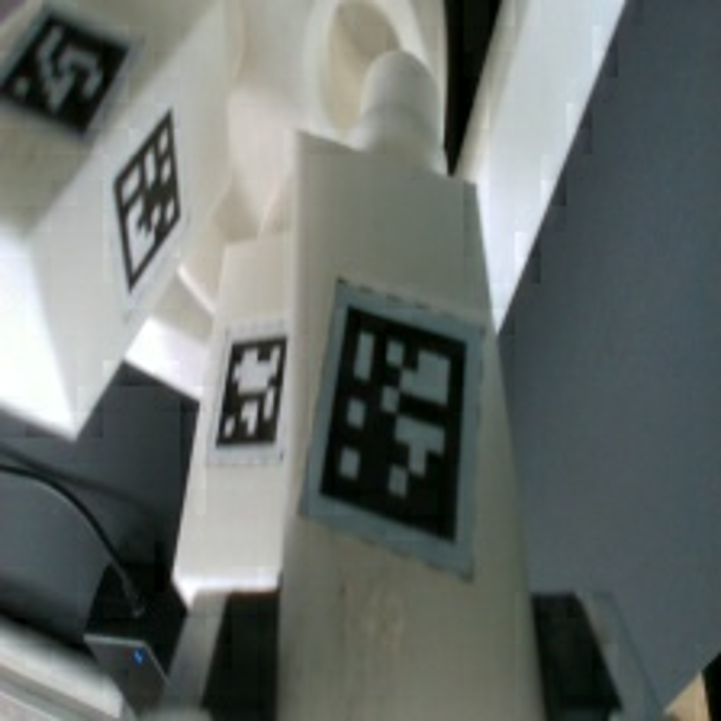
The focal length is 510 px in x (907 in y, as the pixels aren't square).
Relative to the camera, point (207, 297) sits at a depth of 8 inches.
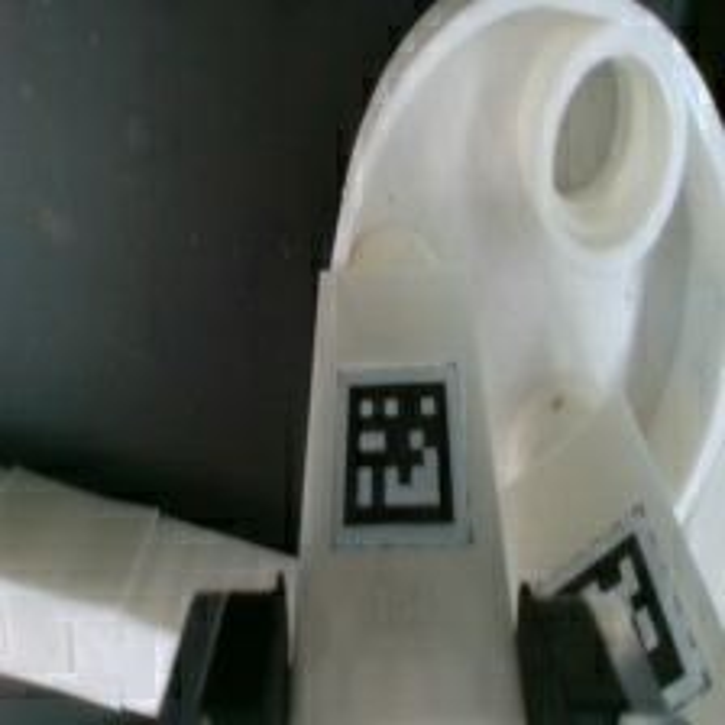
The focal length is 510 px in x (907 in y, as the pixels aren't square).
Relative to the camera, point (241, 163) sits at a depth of 6 inches.
